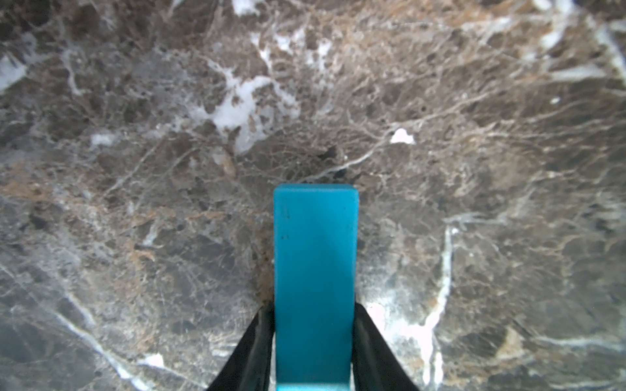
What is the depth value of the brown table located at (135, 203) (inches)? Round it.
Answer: 4 in
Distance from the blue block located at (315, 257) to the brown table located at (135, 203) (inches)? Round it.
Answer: 3 in
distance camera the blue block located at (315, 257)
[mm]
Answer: 77 mm
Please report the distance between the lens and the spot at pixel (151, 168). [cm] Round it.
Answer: 9 cm
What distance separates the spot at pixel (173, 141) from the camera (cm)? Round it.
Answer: 9 cm
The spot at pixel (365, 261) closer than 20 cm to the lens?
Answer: Yes
